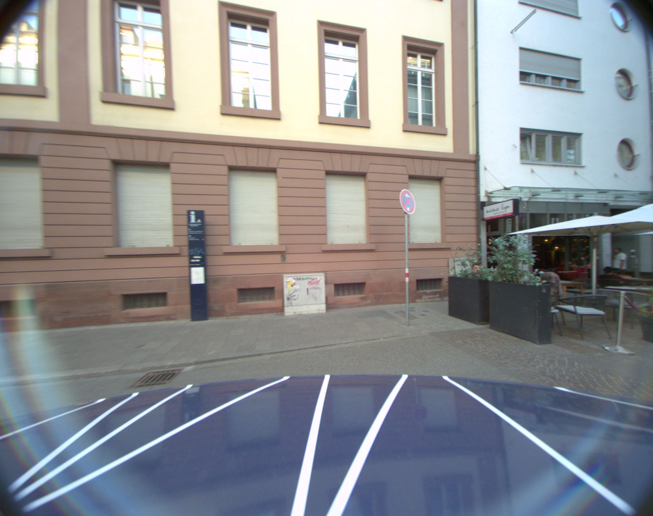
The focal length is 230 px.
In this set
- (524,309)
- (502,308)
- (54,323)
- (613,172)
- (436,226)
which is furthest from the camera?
(613,172)

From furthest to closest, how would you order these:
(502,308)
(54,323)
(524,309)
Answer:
(54,323) → (502,308) → (524,309)

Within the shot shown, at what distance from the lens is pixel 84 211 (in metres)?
5.47

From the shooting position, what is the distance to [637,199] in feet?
30.6

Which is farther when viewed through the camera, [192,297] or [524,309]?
[192,297]

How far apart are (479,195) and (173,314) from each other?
972 cm

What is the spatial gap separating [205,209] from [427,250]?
6.60 meters

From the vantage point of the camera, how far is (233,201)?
6.34 m

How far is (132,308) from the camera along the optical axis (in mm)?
5858

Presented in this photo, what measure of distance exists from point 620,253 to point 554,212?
14.6 ft

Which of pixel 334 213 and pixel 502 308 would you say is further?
pixel 334 213

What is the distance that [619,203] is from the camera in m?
9.09

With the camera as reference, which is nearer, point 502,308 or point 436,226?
point 502,308

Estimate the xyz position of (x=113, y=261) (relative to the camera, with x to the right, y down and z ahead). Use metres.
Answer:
(-5.21, 0.02, 5.57)

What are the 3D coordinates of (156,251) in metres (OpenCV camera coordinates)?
(-4.50, -0.25, 6.02)

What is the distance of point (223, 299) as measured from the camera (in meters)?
6.09

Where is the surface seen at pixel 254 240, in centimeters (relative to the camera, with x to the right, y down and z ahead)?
(-207, -56, 648)

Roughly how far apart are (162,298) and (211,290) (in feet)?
3.74

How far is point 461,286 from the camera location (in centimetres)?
526

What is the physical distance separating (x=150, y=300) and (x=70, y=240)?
2.19 meters

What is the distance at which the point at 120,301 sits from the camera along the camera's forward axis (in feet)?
18.6

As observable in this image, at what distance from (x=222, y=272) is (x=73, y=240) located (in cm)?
338

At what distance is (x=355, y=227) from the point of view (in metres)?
7.08
